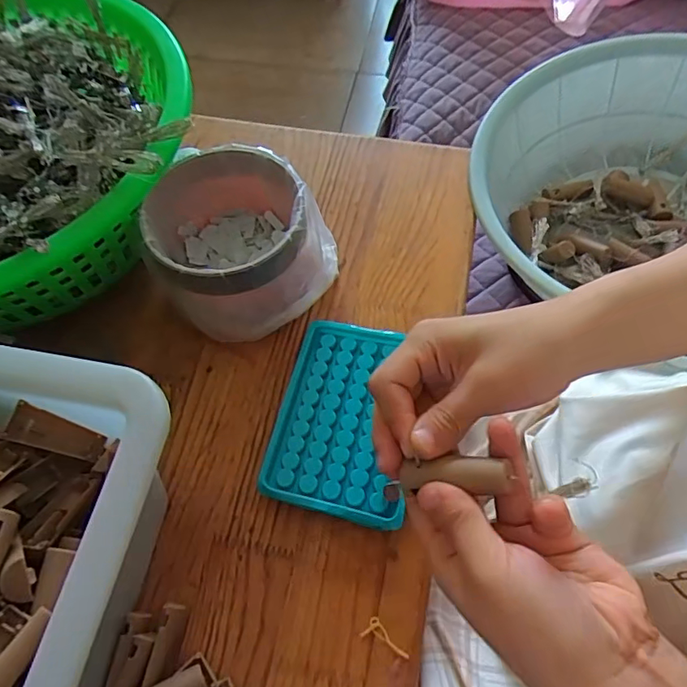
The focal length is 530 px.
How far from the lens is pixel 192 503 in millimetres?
358

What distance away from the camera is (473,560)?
0.720 ft

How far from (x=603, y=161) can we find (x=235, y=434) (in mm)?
494

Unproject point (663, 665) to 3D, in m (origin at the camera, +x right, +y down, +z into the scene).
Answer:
(0.122, 0.122, 0.203)

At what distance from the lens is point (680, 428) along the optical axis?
31.9 cm

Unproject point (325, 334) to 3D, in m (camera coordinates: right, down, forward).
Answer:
(-0.014, -0.007, 0.397)

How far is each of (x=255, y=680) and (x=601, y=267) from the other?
1.467 ft

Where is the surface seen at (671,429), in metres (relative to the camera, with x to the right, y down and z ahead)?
(0.197, 0.051, 0.321)

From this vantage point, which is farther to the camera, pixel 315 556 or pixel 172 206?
pixel 172 206

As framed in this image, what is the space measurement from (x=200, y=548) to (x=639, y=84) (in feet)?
1.931

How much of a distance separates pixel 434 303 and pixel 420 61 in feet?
1.542

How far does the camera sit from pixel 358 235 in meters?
0.460

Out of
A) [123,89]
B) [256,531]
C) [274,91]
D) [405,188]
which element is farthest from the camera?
[274,91]

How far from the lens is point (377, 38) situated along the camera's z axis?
1.529m

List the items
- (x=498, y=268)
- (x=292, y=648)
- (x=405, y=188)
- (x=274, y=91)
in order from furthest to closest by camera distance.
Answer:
1. (x=274, y=91)
2. (x=498, y=268)
3. (x=405, y=188)
4. (x=292, y=648)

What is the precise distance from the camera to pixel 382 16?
1587mm

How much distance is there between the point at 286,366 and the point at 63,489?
0.170 metres

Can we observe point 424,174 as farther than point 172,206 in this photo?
Yes

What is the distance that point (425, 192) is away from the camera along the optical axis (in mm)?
474

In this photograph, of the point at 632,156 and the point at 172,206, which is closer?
the point at 172,206

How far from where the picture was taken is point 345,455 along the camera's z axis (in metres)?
0.354

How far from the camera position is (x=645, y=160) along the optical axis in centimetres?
57.4

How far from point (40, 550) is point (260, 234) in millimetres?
272
